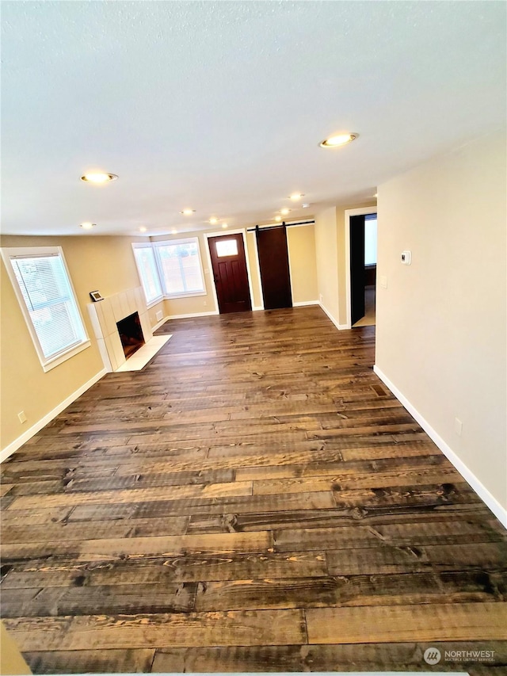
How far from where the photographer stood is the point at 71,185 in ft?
5.18

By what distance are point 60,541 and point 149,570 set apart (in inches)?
29.4

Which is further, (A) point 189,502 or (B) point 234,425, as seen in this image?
(B) point 234,425

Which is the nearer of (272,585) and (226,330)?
(272,585)

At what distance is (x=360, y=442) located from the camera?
2412mm

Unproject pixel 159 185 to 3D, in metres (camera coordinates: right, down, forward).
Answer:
(-0.62, -1.00, 1.83)

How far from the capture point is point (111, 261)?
5.16m

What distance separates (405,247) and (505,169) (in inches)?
42.6

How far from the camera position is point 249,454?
246 cm

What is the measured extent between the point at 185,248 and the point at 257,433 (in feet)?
19.6

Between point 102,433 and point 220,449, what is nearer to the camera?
point 220,449

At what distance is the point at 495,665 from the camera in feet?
3.84

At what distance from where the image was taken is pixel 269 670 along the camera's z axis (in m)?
1.21

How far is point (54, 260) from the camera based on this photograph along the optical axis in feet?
12.5

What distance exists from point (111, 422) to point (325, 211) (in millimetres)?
4997

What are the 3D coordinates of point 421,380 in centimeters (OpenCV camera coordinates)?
(150, 38, 247)

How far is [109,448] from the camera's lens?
2799 mm

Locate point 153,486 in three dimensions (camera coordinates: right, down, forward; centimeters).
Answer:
(-81, 121, 225)

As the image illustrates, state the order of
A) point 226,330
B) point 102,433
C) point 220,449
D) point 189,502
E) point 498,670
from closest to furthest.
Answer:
point 498,670 → point 189,502 → point 220,449 → point 102,433 → point 226,330

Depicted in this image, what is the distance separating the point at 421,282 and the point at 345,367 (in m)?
1.73

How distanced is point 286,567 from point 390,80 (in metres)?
2.23

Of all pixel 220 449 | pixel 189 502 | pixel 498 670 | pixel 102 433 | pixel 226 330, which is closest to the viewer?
pixel 498 670

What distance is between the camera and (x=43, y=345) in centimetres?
353
